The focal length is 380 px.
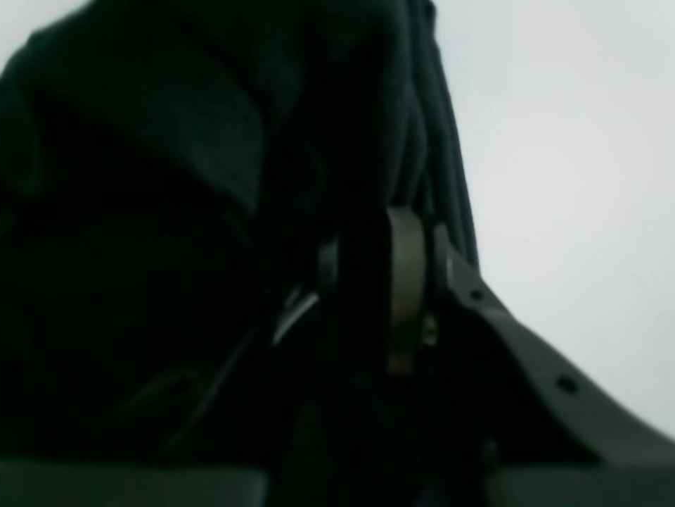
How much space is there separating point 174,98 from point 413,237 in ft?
0.248

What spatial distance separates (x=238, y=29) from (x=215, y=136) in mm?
30

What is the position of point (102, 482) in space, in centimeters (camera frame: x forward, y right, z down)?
(4.2, -2.4, 2.4)

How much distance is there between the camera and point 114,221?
0.120 metres

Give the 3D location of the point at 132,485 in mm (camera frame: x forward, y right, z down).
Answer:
(42, -21, 24)

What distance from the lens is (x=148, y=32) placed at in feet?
0.361

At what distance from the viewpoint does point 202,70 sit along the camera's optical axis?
112 mm

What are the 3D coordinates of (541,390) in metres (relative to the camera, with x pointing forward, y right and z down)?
(0.057, 0.032, 0.022)

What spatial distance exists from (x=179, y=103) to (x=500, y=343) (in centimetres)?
10.3

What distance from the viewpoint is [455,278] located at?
0.297 feet

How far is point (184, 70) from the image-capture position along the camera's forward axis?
0.111 m

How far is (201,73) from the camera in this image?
0.367 feet

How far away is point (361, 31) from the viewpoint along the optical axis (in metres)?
0.109

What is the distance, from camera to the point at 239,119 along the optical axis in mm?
115

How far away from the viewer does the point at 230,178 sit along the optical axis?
0.114m
